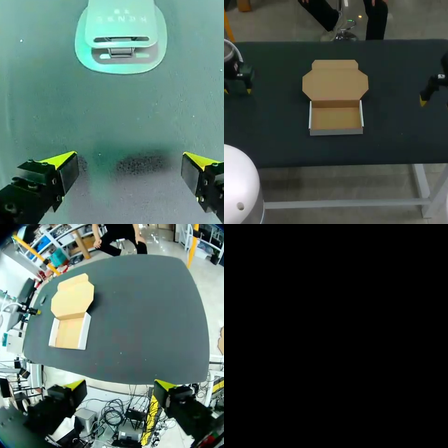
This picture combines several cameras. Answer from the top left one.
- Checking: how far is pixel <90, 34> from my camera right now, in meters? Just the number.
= 0.105
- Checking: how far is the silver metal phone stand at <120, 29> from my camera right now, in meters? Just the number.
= 0.103
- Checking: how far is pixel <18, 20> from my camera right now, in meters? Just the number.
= 0.131
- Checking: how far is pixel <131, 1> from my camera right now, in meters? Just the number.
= 0.102
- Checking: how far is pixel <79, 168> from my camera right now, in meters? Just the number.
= 0.123
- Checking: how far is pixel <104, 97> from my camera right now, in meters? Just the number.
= 0.122
